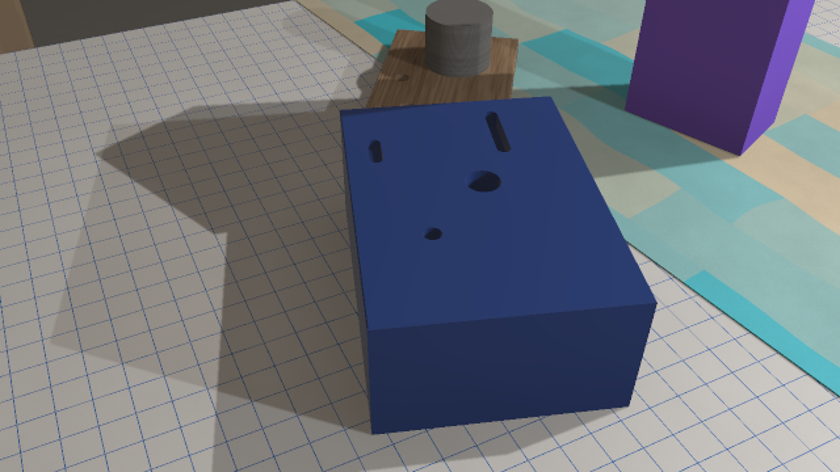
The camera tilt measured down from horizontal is 40 degrees.
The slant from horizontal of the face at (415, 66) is 0 degrees.
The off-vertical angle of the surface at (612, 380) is 0 degrees.
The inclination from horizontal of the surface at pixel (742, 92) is 90 degrees.
